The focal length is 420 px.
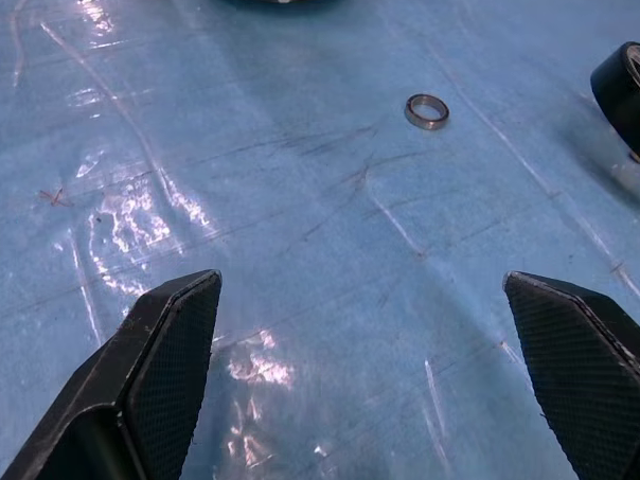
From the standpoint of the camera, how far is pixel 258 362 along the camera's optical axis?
0.119m

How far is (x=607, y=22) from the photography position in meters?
0.266

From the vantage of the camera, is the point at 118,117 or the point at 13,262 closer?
the point at 13,262

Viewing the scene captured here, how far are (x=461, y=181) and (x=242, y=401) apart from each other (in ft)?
0.387

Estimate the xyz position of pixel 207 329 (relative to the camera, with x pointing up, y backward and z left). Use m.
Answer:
(-0.020, -0.094, 0.025)

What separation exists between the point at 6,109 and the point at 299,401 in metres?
0.158

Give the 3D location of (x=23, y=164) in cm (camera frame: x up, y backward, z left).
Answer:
(2.7, -14.7, 10.6)

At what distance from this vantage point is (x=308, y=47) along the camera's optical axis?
0.208 meters

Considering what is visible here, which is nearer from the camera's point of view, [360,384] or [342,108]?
[360,384]

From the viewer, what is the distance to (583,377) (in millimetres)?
73

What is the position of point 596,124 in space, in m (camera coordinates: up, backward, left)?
(0.056, -0.204, -0.134)

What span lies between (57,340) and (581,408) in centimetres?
12.6

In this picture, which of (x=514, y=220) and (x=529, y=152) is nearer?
(x=514, y=220)

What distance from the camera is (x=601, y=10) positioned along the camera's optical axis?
275 millimetres

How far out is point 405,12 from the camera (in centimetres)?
24.2

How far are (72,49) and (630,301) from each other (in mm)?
249

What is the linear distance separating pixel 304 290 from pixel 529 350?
0.066m

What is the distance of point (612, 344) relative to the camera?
6.7cm

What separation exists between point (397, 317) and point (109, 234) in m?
0.097

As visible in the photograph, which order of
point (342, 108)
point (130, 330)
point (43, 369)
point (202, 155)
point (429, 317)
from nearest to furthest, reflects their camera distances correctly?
1. point (130, 330)
2. point (43, 369)
3. point (429, 317)
4. point (202, 155)
5. point (342, 108)

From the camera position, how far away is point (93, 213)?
0.139 meters

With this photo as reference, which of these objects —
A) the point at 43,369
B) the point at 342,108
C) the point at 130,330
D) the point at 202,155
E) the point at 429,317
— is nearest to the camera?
the point at 130,330

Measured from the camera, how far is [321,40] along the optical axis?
0.700 ft
